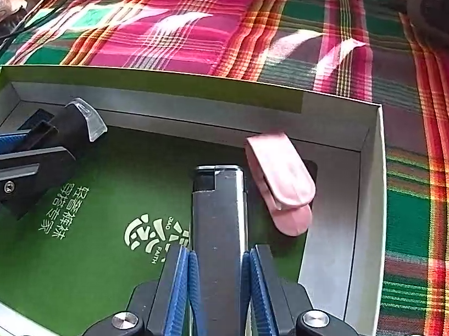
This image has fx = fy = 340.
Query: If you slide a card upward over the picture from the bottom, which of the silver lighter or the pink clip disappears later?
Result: the pink clip
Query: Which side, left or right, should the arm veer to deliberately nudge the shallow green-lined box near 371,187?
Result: right
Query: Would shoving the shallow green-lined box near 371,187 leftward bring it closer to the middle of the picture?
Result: yes
